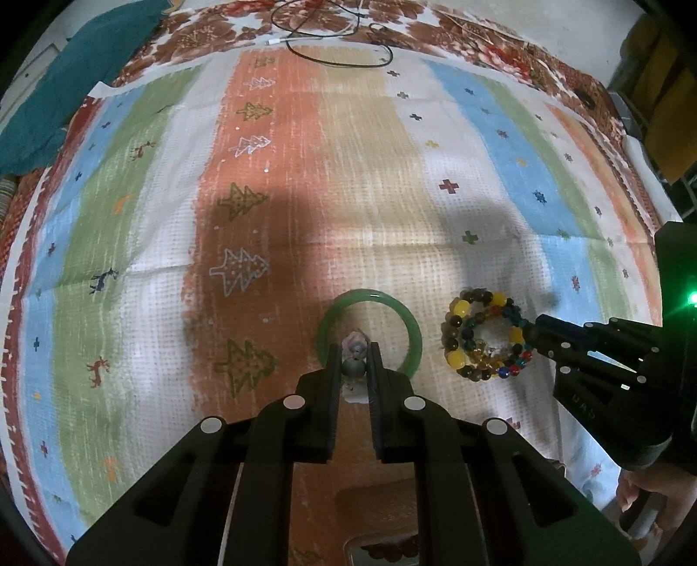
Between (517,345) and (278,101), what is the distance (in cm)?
35.5

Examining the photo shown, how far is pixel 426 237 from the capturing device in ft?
0.701

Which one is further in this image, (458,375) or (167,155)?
(167,155)

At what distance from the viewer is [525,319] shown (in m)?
0.201

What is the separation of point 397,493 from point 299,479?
0.069m

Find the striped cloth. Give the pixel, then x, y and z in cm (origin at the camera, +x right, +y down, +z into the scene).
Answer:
(370, 174), at (1.6, -10.2, 22.8)

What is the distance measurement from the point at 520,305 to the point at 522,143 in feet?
0.892

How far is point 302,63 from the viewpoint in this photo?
286 mm

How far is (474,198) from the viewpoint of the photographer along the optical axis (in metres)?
0.237

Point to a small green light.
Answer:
(691, 298)

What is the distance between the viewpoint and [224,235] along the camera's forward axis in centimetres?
18.7

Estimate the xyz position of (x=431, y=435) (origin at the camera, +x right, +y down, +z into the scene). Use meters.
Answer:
(0.021, 0.040, 0.062)

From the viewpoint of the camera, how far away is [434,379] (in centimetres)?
17.9

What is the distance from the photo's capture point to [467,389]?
179 mm

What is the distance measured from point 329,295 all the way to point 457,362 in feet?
0.347

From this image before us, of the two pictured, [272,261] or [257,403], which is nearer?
[257,403]

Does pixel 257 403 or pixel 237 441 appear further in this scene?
pixel 257 403

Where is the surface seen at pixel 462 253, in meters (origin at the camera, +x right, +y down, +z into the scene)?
(0.093, -0.029, 0.214)

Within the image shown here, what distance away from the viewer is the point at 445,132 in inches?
10.63
